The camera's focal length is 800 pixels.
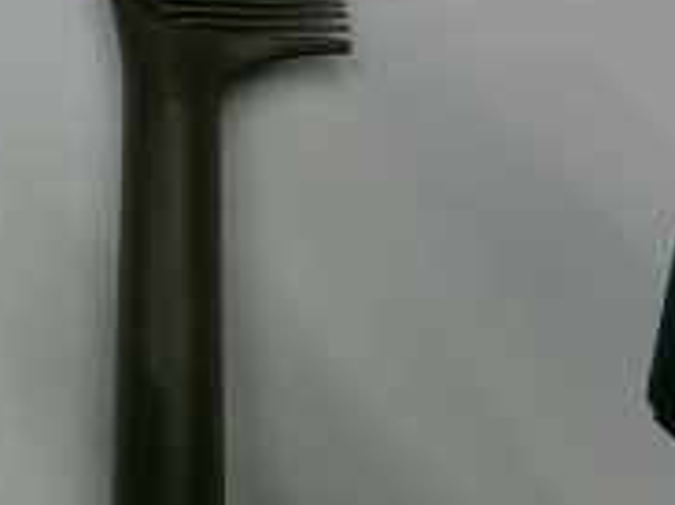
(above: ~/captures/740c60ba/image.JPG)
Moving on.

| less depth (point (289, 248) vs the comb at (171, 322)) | The comb at (171, 322). |
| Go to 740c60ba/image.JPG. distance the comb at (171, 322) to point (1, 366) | 37mm. |
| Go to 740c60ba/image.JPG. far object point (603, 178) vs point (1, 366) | Point (603, 178). |
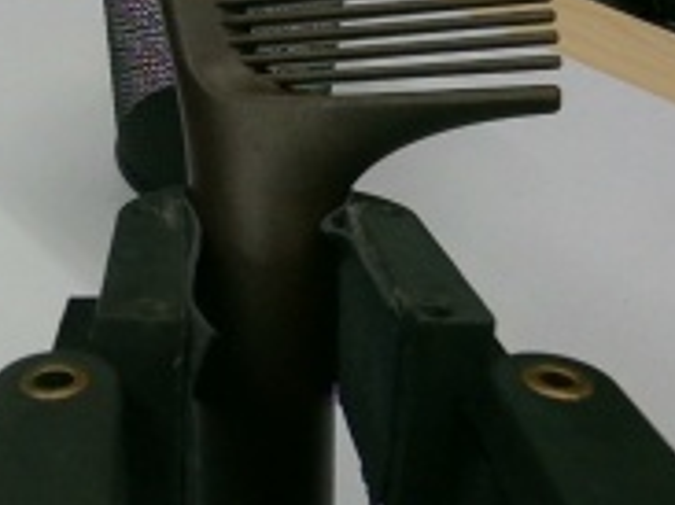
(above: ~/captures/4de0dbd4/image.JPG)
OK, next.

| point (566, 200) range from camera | 319mm. |
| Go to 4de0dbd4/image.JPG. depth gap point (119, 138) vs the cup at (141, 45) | 44mm. |
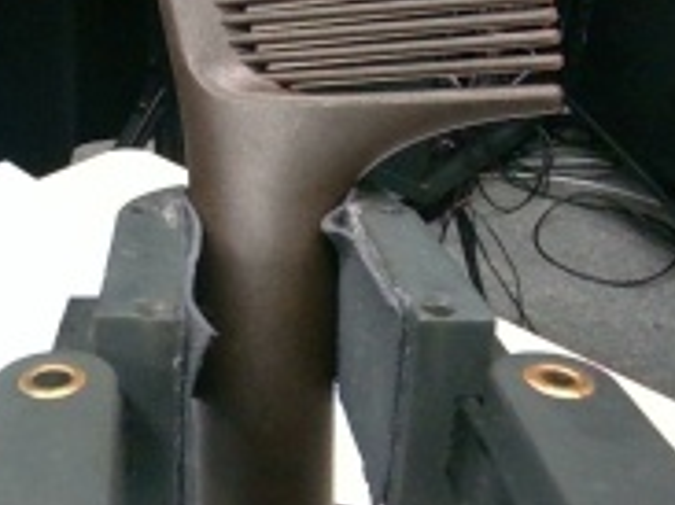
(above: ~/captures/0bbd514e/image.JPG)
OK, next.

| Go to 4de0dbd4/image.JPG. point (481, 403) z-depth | 74mm. |
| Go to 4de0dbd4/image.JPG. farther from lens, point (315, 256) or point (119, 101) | Point (119, 101). |
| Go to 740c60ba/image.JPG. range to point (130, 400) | 132mm. |
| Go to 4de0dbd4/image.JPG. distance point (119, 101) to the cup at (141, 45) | 35mm. |
